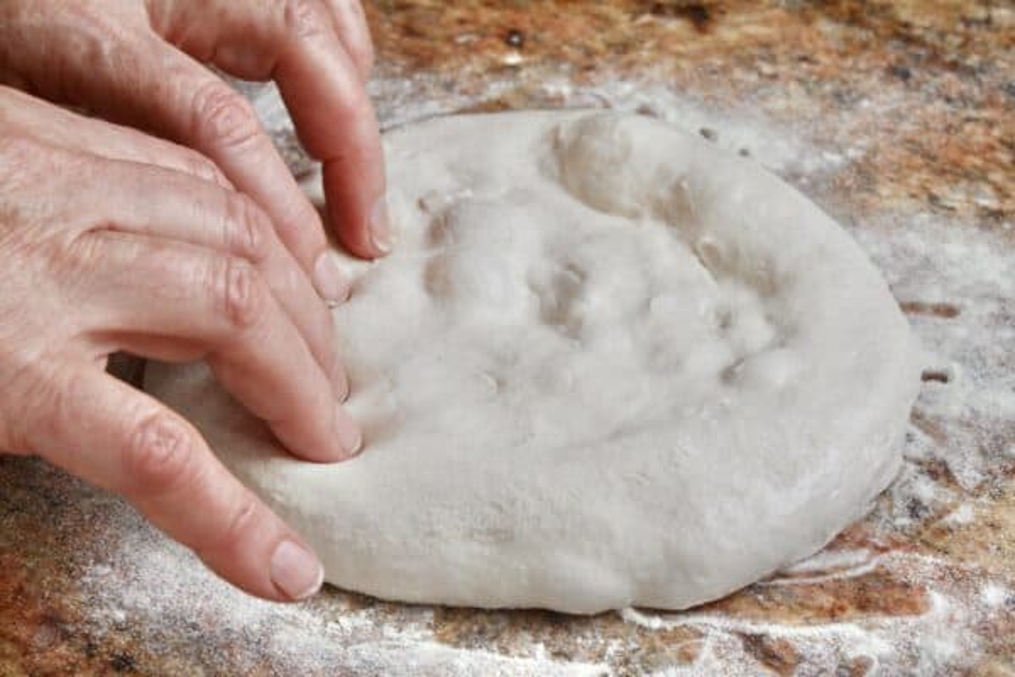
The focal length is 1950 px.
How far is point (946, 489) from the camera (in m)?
0.575
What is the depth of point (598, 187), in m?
0.633
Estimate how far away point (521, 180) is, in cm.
64.2
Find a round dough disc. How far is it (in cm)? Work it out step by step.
Pixel: (589, 376)
Edge pixels: (203, 430), (907, 329)
Span in the image = sqrt((907 - 203)^2 + (430 - 329)^2) = 711 px
True span ≈ 20.5 cm
Distance from the camera = focal length * true span / span in the image = 1950 * 20.5 / 711 = 56.2 cm
